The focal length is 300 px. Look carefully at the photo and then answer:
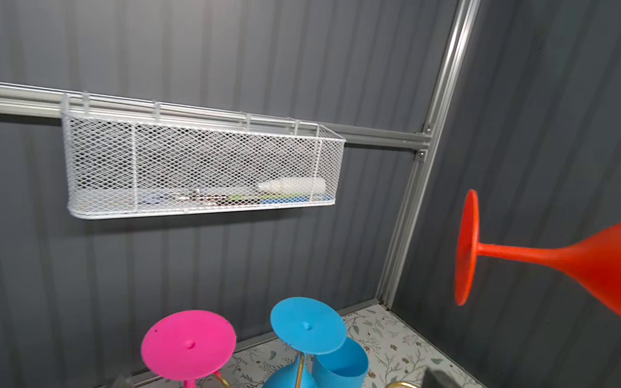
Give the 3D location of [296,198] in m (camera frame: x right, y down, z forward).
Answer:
(-0.025, 0.008, 0.480)

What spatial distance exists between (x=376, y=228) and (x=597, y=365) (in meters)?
0.479

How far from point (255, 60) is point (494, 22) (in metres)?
0.552

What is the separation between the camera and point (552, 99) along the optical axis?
2.118ft

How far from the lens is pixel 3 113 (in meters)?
0.335

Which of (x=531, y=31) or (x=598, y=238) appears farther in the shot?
(x=531, y=31)

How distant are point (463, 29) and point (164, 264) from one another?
0.812 metres

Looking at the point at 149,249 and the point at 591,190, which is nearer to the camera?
the point at 149,249

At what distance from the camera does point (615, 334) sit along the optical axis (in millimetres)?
571

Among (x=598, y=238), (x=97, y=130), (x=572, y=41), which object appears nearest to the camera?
(x=598, y=238)

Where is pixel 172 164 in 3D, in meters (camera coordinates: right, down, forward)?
(-0.169, -0.033, 0.355)

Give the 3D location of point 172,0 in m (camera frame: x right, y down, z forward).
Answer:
(-0.191, -0.247, 0.412)

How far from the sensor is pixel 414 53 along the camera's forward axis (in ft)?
2.375

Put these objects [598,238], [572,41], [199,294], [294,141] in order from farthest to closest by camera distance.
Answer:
[572,41]
[199,294]
[294,141]
[598,238]

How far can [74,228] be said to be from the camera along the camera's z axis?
41.2 cm

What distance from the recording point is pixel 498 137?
2.353ft

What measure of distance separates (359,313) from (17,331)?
2.406 ft

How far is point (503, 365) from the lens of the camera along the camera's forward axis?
0.708 m

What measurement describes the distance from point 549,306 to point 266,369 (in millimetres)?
587

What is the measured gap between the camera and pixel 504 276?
70.8 cm

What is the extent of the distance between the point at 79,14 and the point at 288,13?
0.991ft

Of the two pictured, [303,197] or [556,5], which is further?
[556,5]

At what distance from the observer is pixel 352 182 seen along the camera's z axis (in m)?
0.737
